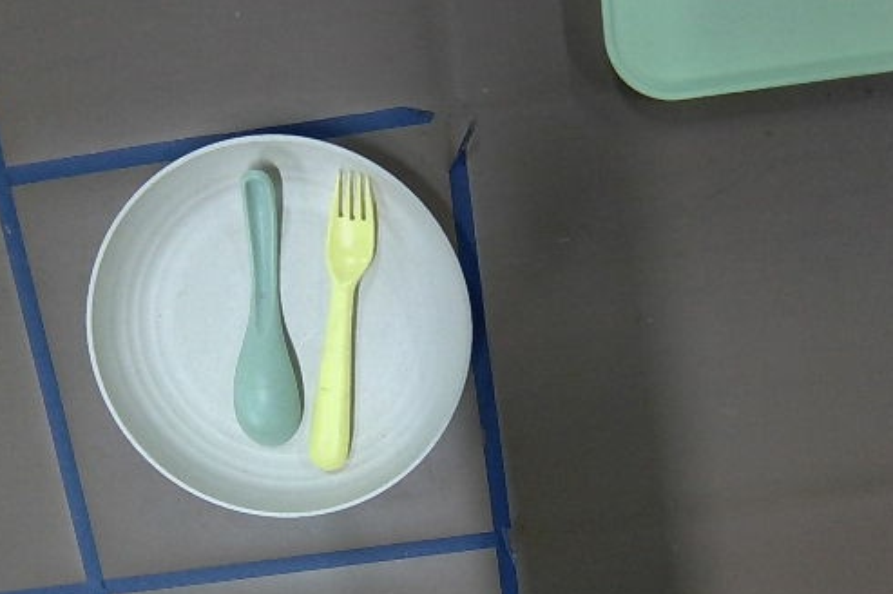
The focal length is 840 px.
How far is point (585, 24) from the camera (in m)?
0.421
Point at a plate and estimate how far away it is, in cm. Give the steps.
Location: (171, 274)
Opposite edges: (87, 325), (470, 325)
Size in the image = 470 - 87 = 383 px
True size ≈ 19.9 cm
Distance from the camera = focal length × true size / size in the image = 840 × 19.9 / 383 = 43.6 cm
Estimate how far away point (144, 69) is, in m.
0.427
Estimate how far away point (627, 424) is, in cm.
46.2
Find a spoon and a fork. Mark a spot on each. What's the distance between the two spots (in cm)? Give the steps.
Spoon: pixel (267, 384), depth ≈ 45.3 cm
Fork: pixel (352, 238), depth ≈ 43.3 cm
Difference across the image ≈ 9.0 cm
Depth difference = 45.3 - 43.3 = 2.0 cm
Distance = √(difference across the image² + depth difference²) = √(9.0² + 2.0²) = 9.2 cm
